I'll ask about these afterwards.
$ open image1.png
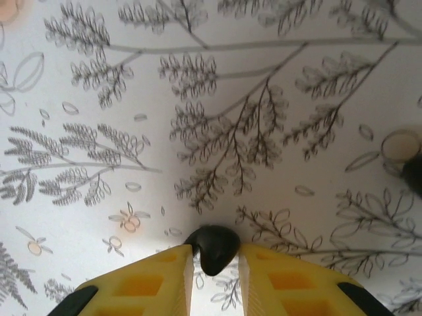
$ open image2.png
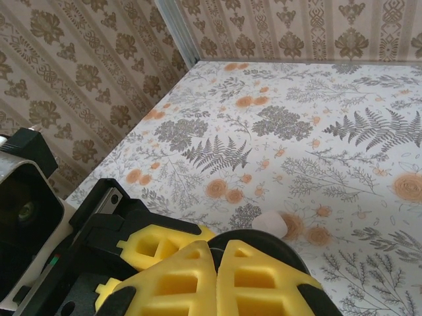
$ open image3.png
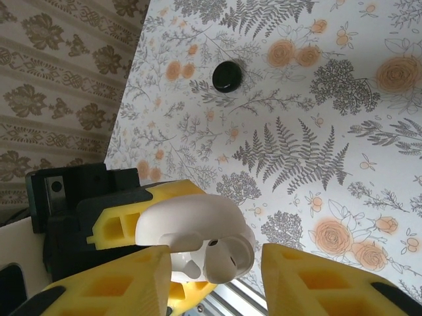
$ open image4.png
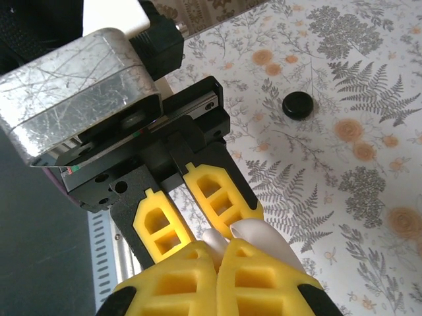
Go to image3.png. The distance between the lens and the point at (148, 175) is 505mm.
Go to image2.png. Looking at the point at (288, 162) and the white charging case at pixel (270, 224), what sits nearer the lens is the white charging case at pixel (270, 224).
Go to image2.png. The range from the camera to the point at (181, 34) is 822mm.
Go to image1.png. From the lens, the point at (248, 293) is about 74mm away.
